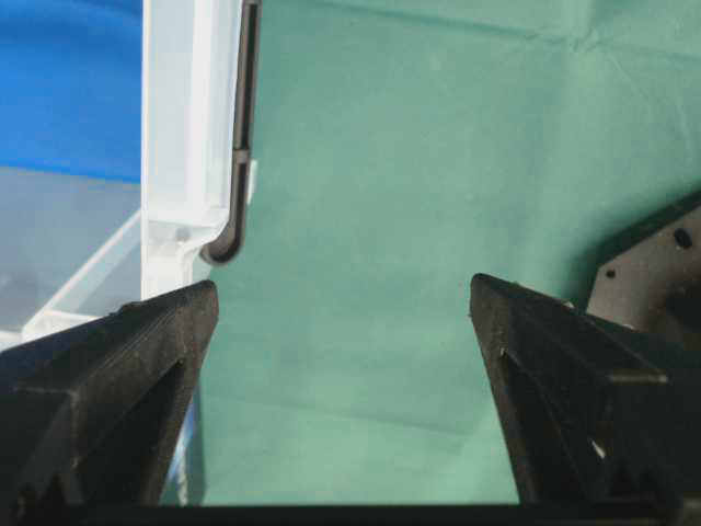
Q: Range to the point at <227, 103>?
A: I'd say 22.0 centimetres.
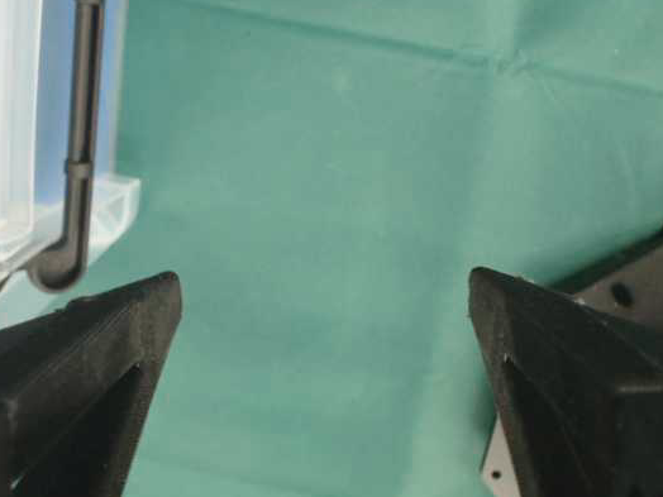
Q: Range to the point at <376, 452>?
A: I'd say 42.8 centimetres.
